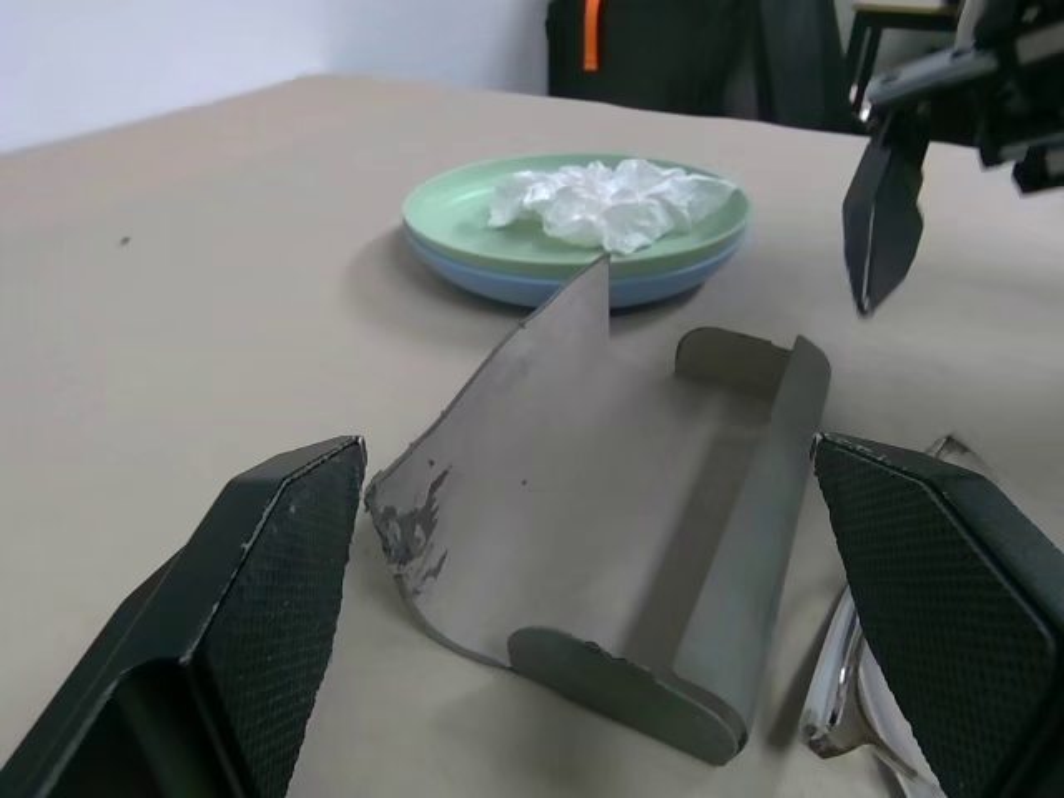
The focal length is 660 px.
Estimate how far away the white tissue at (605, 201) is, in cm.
32.3
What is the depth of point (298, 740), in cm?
7.4
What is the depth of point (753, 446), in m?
0.210
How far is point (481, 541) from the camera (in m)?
0.167
